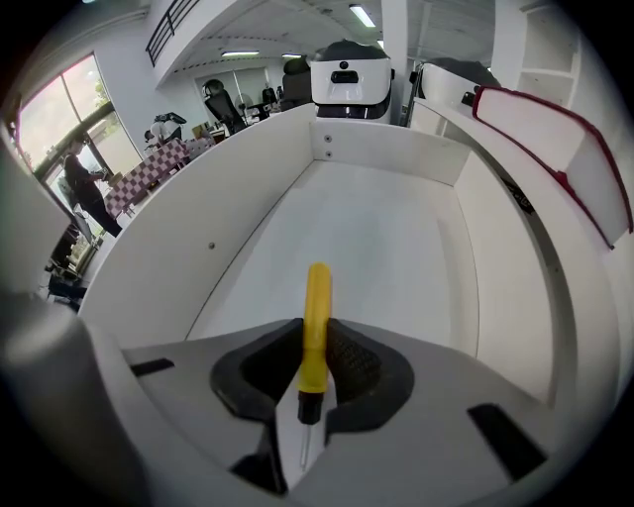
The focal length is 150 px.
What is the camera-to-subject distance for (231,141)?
0.12m

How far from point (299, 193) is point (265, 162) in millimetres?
63

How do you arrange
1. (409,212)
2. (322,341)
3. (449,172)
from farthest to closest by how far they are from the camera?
(449,172), (409,212), (322,341)

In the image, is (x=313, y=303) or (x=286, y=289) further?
(x=286, y=289)

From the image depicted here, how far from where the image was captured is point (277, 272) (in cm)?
14.1

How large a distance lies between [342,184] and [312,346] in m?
0.22

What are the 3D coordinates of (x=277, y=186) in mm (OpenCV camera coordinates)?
(-60, -95, 215)

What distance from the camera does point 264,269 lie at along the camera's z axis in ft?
0.47

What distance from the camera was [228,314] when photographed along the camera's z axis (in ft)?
0.41

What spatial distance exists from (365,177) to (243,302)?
0.25m

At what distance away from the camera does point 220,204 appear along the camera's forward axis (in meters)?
0.14

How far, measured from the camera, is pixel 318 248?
153 mm

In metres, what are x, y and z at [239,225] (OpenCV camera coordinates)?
(-0.094, -0.028, 0.168)

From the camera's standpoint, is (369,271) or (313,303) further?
(369,271)

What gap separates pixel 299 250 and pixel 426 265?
0.13 metres

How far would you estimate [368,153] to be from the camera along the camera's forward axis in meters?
0.24

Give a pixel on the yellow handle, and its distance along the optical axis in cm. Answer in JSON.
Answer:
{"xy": [315, 326], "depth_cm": 10.1}

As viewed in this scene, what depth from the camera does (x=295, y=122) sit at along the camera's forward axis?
198 mm

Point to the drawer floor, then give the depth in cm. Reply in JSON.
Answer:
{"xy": [376, 238], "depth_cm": 15.5}
